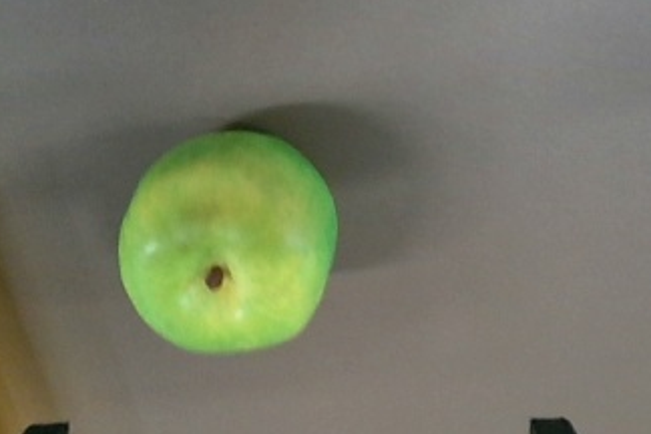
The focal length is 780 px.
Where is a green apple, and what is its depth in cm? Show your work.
Position in the image: (230, 234)
Edge pixels: (228, 131), (228, 352)
Size in pixels = 352 - 131 = 221 px
Real size ≈ 8.0 cm
Distance = focal length · real size / size in pixels = 780 · 8.0 / 221 = 28.2 cm
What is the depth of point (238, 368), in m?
0.376
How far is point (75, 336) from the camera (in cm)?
37.2
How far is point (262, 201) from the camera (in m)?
0.265
